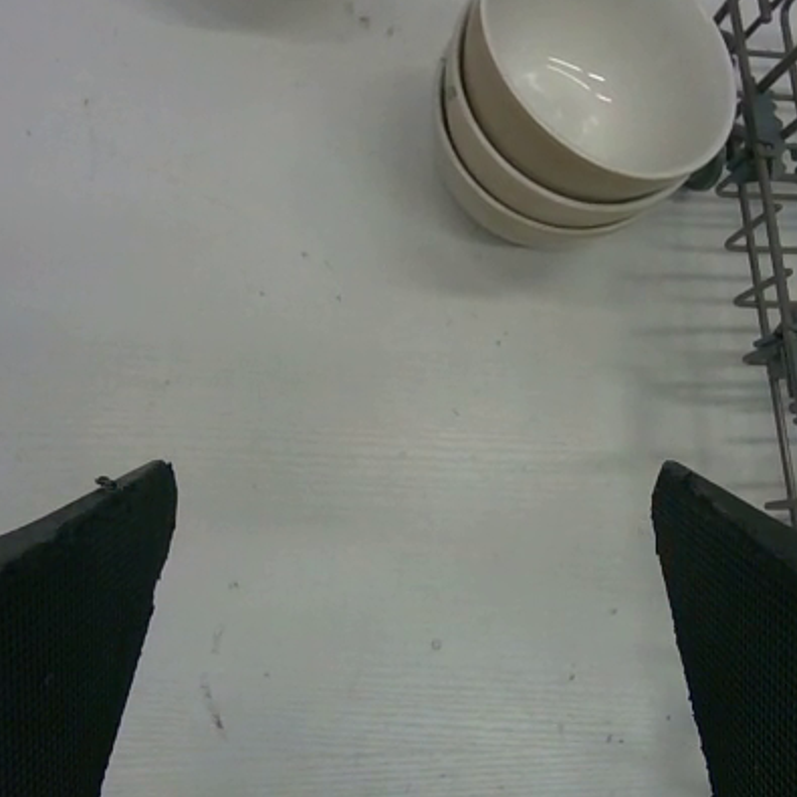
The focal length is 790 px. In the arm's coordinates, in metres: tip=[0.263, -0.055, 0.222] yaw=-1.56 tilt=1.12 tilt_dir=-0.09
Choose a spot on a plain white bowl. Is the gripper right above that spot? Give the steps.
Plain white bowl: at (491, 170)
Spot straight below the gripper: (329, 566)
Offset right in the picture ~ 0.053 m
Offset up in the picture ~ 0.152 m
Picture right, in the arm's axes = (cos(yaw), sin(yaw)) = (cos(-1.56), sin(-1.56)) = (0.011, -1.000)
Picture up, in the arm's axes = (-sin(yaw), cos(yaw)) = (1.000, 0.011)
Move = offset right * picture right + offset up * picture up = 0.053 * (0.011, -1.000) + 0.152 * (1.000, 0.011) = (0.153, -0.051) m
New position = tip + move = (0.263, -0.055) + (0.153, -0.051) = (0.416, -0.106) m
Distance to move = sqrt(0.153**2 + (-0.051)**2) = 0.161 m
Lined up (within 0.02 m)? 0.161 >= 0.02, so no
